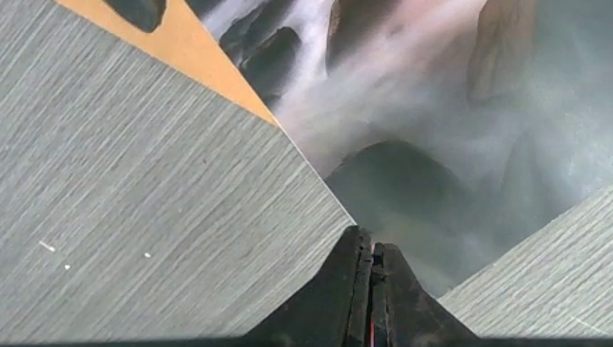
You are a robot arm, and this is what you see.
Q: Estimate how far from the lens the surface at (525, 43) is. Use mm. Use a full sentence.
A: The range from the camera to the surface at (525, 43) is 275 millimeters.
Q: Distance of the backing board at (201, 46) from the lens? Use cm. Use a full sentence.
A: The distance from the camera to the backing board at (201, 46) is 33 centimeters.
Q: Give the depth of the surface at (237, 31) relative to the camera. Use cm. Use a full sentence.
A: The surface at (237, 31) sits 32 centimeters from the camera.
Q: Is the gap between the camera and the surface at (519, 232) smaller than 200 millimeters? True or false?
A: False.
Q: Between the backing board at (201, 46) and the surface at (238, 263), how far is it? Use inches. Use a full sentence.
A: A straight line from the surface at (238, 263) to the backing board at (201, 46) would be 5 inches long.
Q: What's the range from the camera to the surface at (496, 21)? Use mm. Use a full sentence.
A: Measured from the camera, the surface at (496, 21) is 278 millimeters away.
